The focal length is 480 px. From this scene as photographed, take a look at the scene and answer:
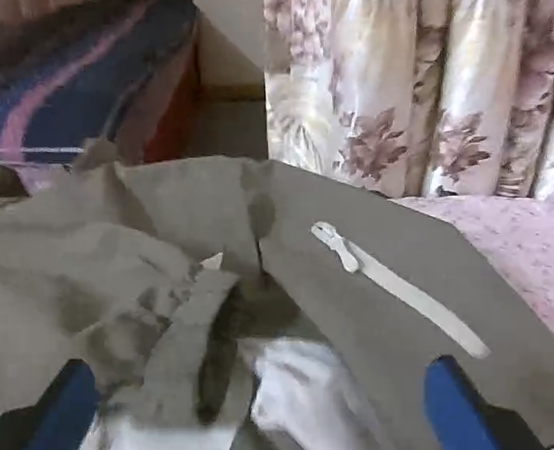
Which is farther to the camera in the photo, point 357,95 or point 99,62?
point 99,62

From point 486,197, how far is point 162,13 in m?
2.12

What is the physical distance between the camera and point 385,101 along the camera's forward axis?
0.34 metres

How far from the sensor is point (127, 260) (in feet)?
0.88

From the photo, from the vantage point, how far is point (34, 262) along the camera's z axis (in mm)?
279

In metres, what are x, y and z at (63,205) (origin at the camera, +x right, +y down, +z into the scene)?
(-0.162, -0.015, 0.339)

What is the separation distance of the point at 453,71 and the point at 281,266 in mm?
204

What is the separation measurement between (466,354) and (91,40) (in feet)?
6.46

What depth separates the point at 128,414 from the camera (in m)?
0.21

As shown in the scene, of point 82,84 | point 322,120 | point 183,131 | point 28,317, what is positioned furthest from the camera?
point 183,131

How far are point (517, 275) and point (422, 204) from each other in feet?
0.34

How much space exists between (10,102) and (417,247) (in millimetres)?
1337

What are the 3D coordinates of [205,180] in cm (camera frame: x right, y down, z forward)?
(-5.3, -3.3, 35.5)

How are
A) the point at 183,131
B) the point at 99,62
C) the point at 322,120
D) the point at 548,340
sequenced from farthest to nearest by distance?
the point at 183,131, the point at 99,62, the point at 322,120, the point at 548,340

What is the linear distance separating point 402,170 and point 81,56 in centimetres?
153.9

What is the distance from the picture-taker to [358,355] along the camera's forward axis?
201 millimetres

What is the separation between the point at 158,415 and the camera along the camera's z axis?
0.679 feet

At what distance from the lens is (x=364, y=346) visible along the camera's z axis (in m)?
0.20

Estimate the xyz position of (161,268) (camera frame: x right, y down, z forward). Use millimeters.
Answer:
(-64, 24, 258)

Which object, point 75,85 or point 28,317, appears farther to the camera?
point 75,85

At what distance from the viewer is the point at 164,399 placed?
0.21 m

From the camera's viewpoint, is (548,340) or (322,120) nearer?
(548,340)

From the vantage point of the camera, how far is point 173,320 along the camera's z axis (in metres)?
0.23
